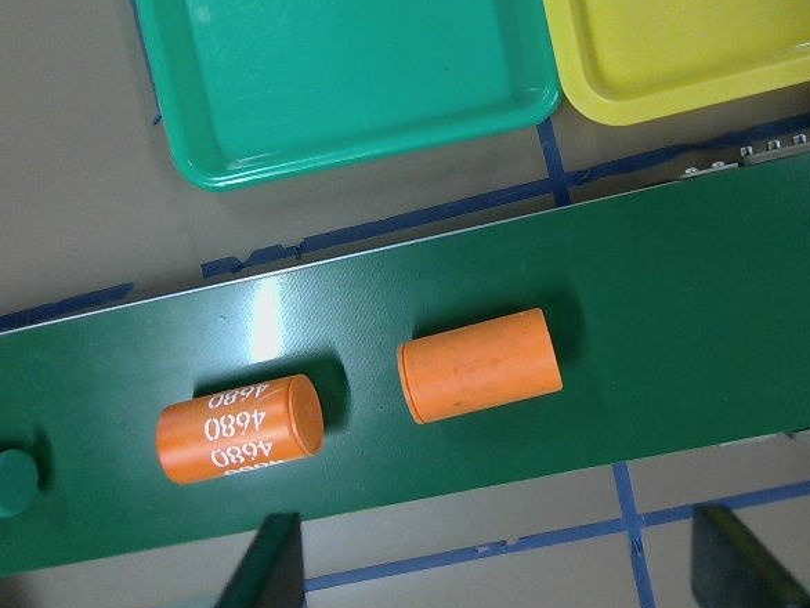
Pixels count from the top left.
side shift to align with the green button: 273 millimeters to the left.
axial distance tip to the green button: 222 millimeters.
